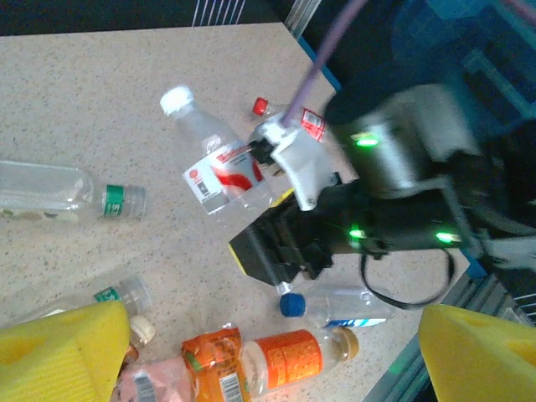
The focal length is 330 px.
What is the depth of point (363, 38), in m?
0.708
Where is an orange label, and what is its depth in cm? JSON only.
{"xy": [293, 355], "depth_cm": 36.2}
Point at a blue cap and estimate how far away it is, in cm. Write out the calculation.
Pixel: (293, 301)
Endpoints: (280, 305), (305, 305)
Size in pixels = 305 − 280 = 25 px
Actual size ≈ 3.2 cm
Depth = focal length × actual size / size in pixels = 330 × 3.2 / 25 = 42.2 cm
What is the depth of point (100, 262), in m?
0.383
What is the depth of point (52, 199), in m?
0.343
